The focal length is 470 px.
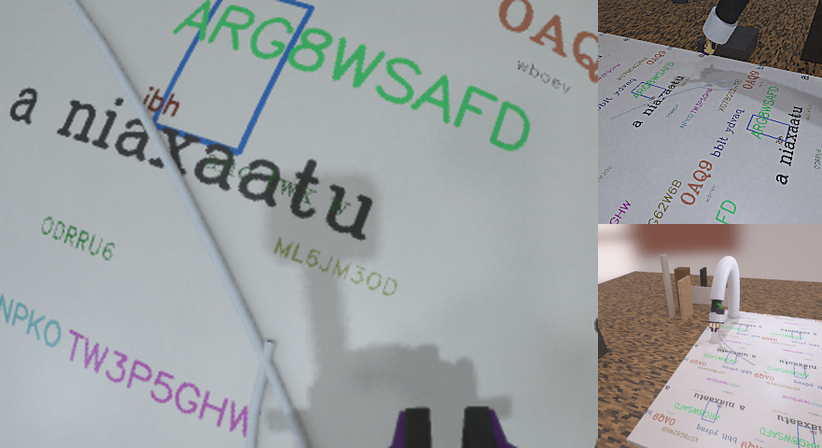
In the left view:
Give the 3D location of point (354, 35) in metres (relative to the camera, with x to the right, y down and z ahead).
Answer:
(0.022, -0.090, 0.214)

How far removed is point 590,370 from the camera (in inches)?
7.14

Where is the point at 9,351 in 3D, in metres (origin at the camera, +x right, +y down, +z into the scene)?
(-0.150, 0.056, 0.206)

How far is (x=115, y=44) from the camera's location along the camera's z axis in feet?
0.737

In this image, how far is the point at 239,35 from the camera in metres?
0.219

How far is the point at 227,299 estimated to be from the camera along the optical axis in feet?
0.656

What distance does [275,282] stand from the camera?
7.85 inches

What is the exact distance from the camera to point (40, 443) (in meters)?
0.198

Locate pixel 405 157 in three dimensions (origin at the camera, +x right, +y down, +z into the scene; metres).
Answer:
(0.046, -0.030, 0.203)

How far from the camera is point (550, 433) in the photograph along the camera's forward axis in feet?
0.586

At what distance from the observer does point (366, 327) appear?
19.3 centimetres

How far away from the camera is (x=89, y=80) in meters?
0.223
